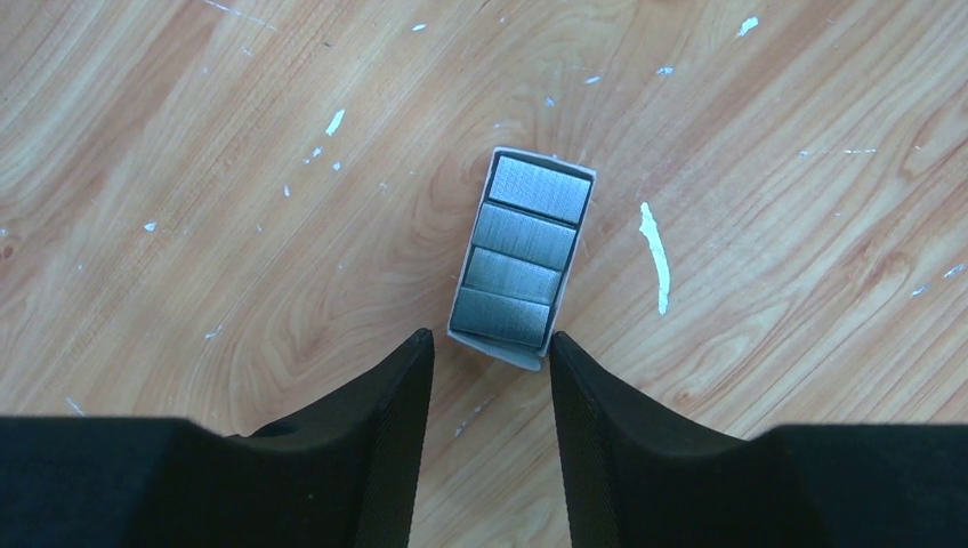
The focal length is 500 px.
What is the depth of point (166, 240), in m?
0.16
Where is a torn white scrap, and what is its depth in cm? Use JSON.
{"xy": [650, 227], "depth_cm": 14.9}
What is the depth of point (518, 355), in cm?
14.0
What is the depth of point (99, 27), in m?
0.15
